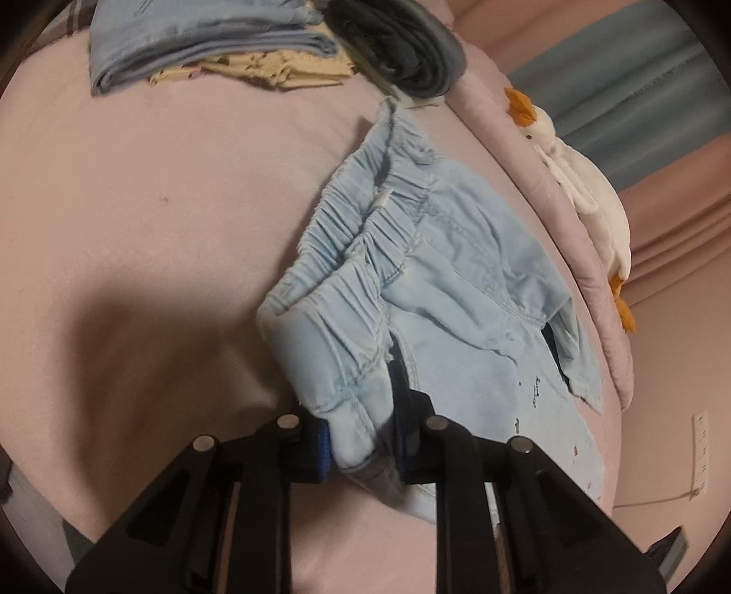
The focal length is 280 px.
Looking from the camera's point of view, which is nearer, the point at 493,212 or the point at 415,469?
the point at 415,469

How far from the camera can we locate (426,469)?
6.5 cm

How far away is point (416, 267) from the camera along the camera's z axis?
17.2cm

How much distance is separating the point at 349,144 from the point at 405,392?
19.8 cm

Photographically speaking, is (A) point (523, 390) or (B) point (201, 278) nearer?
(B) point (201, 278)

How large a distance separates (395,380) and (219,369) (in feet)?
0.235

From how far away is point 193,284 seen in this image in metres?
0.106

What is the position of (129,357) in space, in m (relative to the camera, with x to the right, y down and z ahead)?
(-0.094, 0.023, 0.080)

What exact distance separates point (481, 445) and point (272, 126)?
216 millimetres

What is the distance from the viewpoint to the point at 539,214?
506 mm

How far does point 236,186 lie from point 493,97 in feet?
1.911

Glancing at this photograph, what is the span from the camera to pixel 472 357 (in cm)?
18.4

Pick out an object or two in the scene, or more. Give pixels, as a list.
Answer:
- dark folded garment [402,50]

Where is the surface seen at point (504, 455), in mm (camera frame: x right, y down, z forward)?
(39, 45, 64)

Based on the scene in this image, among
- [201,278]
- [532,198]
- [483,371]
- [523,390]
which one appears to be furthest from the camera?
[532,198]

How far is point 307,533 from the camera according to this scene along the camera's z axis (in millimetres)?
93

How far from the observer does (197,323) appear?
0.336 ft

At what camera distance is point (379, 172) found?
0.178 m
